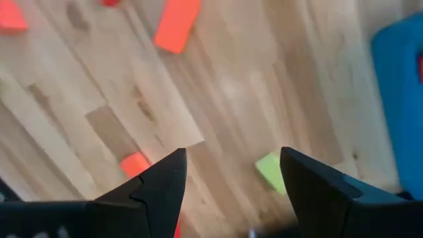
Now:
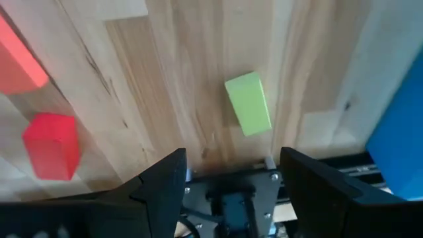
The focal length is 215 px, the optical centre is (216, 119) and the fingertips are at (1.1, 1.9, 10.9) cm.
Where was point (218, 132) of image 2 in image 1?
[263, 196]
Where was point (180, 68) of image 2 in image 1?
[226, 161]
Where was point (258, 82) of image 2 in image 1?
[274, 158]
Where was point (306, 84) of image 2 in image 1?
[310, 149]
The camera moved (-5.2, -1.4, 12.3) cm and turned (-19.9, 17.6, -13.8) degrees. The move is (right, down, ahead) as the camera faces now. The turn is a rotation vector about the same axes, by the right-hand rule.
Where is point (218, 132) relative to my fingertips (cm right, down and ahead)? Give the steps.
Match in image 1: (263, 196)
Lens distortion: small
Corrected for the turn = (263, 196) rotated by (19.9, -17.6, 13.8) degrees = (186, 119)
Disparity in x = 186 - 218 = -32 px
Pixels from centre = 186 - 216 = -30 px
Depth = (focal length * move right - pixels from centre * move ahead) / disparity = (215 * (-5.2) - (-30) * 12.3) / (-32) = (-1118 - (-369)) / (-32) = -749 / (-32) = 23.4 cm
Right of the camera = (x - centre x) * depth / focal length = (218 - 216) * 23.4 / 215 = 0.2 cm
Down from the camera = (y - centre y) * depth / focal length = (132 - 119) * 23.4 / 215 = 1.4 cm
Offset = (right, down, depth) - fingertips = (0.2, 1.4, 23.4) - (1.1, 1.9, 10.9) = (-0.9, -0.5, 12.5) cm
Between the fingers? no
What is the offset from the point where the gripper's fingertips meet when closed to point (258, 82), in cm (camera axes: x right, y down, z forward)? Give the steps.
Match in image 1: (274, 158)
Lens distortion: small
Corrected for the turn = (274, 158) rotated by (19.9, -17.6, 13.8) degrees = (205, 87)
Disparity in x = 205 - 258 = -53 px
Pixels from centre = 205 - 216 = -11 px
Depth = (focal length * move right - pixels from centre * move ahead) / disparity = (215 * (-5.2) - (-11) * 12.3) / (-53) = (-1118 - (-135.3)) / (-53) = -982.7 / (-53) = 18.5 cm
Right of the camera = (x - centre x) * depth / focal length = (258 - 216) * 18.5 / 215 = 3.6 cm
Down from the camera = (y - centre y) * depth / focal length = (82 - 119) * 18.5 / 215 = -3.2 cm
Offset = (right, down, depth) - fingertips = (3.6, -3.2, 18.5) - (1.1, 1.9, 10.9) = (2.5, -5.1, 7.6) cm
Between the fingers? no
